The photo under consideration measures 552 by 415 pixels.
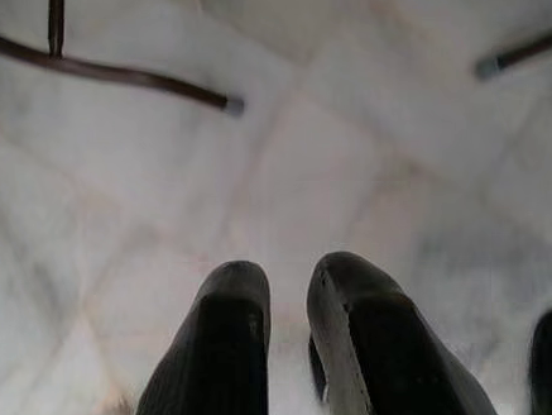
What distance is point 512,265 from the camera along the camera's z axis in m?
0.648

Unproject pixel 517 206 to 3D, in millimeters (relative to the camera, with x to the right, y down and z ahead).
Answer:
(303, 1, 659)

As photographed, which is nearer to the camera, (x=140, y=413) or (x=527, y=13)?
(x=140, y=413)

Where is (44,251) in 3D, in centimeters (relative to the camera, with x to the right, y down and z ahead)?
(-32.8, 6.3, 71.2)

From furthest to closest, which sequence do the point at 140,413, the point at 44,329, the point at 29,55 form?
the point at 44,329 → the point at 29,55 → the point at 140,413

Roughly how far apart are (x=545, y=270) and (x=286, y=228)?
0.326 meters

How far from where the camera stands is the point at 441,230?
2.170 ft

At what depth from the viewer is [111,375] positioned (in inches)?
26.45

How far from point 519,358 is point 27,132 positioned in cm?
75.0

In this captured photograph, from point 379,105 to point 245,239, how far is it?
254 mm

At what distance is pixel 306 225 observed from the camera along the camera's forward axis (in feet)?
2.233

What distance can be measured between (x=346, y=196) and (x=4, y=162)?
50.8 centimetres

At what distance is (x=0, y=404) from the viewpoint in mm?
680

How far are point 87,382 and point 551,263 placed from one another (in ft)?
2.038

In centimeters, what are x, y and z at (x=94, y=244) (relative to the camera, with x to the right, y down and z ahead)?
(-25.4, 5.3, 70.5)

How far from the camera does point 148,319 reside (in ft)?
2.230

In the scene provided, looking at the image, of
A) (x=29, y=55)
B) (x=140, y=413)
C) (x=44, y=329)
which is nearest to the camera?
(x=140, y=413)

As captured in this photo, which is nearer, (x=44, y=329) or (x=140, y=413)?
(x=140, y=413)

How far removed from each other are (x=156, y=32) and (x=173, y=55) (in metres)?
0.053

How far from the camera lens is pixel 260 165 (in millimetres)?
702

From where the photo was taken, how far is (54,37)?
0.636m

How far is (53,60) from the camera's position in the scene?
610 millimetres
